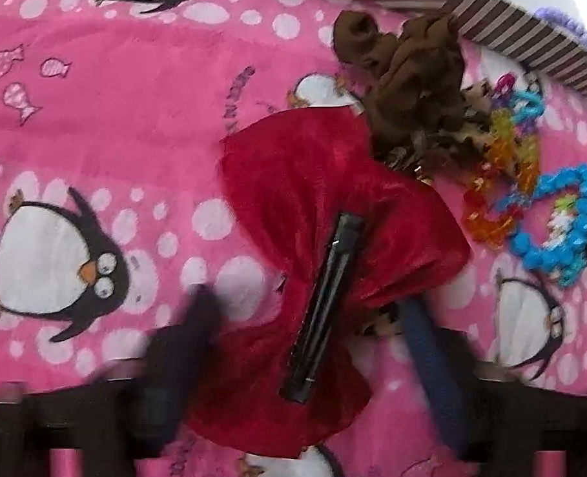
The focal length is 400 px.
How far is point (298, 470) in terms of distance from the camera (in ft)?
0.396

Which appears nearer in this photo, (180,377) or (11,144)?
(180,377)

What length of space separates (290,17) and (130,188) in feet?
0.333

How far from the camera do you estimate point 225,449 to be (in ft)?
0.385

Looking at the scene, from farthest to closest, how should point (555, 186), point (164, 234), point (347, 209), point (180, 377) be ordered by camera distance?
1. point (555, 186)
2. point (164, 234)
3. point (347, 209)
4. point (180, 377)

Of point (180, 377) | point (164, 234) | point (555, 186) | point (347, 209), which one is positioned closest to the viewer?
point (180, 377)

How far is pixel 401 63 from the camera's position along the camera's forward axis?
4.37 inches

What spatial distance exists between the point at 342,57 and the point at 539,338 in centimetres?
15.0

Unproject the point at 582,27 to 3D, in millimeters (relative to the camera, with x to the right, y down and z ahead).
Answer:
(219, -154, 210)

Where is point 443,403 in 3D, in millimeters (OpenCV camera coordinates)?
(32, 37, 78)

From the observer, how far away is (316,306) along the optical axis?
103 mm

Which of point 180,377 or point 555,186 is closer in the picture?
point 180,377

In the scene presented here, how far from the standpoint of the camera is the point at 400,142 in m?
0.129

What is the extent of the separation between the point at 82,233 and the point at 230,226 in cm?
5.1

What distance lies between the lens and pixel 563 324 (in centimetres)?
16.0

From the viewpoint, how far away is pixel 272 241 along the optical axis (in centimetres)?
11.1

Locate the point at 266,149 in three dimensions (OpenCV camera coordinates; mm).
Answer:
(-8, -25, 110)

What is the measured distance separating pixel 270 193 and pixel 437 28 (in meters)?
0.090

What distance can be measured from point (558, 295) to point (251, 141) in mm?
161

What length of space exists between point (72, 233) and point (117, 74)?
2.48 inches

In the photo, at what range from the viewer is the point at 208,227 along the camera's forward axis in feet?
0.429

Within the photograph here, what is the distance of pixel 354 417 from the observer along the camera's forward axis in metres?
0.118
